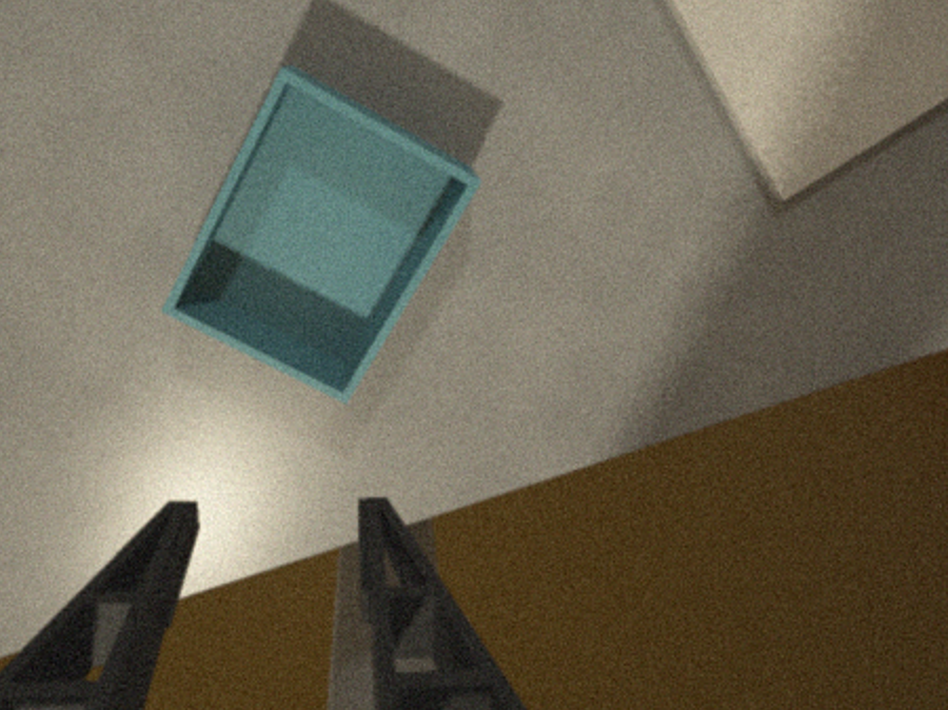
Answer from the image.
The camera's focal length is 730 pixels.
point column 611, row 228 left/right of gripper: right
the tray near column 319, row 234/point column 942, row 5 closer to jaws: the tray
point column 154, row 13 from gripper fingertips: 7.6 inches
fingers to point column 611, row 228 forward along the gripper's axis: 6.3 inches
